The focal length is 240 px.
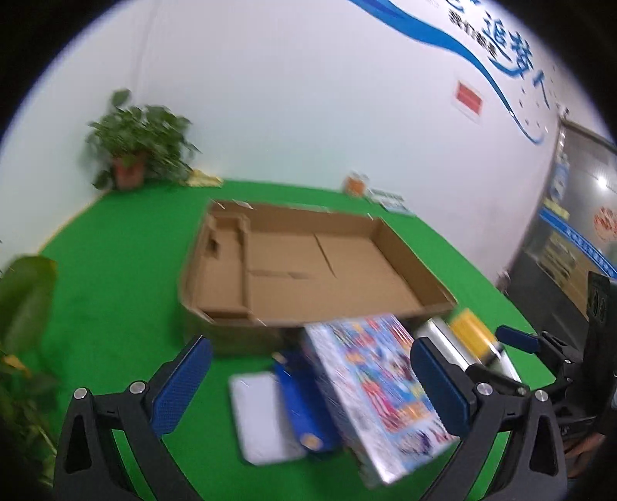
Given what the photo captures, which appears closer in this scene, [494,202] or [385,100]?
[385,100]

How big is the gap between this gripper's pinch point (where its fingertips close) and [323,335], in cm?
12.9

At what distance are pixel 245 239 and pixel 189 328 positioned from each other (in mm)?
209

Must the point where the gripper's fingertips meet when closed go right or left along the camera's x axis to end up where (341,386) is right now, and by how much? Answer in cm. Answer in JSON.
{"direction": "right", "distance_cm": 3.1}

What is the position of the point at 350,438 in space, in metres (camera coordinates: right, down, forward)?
(0.037, 0.155, 0.172)

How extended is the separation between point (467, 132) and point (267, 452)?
5.037 feet

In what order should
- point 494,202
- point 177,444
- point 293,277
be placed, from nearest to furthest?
point 177,444 → point 293,277 → point 494,202

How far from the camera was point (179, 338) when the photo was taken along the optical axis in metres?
0.297

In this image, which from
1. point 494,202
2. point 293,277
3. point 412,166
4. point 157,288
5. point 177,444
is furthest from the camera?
point 494,202

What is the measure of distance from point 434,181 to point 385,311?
103.0 cm

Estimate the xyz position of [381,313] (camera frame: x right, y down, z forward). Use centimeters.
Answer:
(13.5, 8.7, 42.3)

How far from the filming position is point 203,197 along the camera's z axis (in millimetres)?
750

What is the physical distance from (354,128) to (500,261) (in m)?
1.910

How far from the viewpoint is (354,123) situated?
0.878m

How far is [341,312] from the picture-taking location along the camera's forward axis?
40.6cm

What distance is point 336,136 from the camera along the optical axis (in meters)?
0.901

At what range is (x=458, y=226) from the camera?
134.2 centimetres

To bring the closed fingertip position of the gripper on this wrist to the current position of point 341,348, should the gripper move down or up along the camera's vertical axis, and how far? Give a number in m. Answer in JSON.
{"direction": "down", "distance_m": 0.052}

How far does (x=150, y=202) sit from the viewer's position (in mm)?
651

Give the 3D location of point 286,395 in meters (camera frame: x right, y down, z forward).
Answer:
(-0.025, 0.142, 0.233)

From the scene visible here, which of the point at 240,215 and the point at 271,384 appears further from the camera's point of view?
the point at 240,215

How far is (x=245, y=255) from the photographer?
0.392 m

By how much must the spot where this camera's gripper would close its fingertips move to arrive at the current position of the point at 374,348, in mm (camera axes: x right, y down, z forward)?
(73, 57, 118)

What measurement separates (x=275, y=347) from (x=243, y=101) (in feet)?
2.918

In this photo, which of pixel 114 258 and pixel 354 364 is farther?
pixel 114 258

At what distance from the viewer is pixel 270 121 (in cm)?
81.2

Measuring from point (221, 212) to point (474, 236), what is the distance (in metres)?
1.693
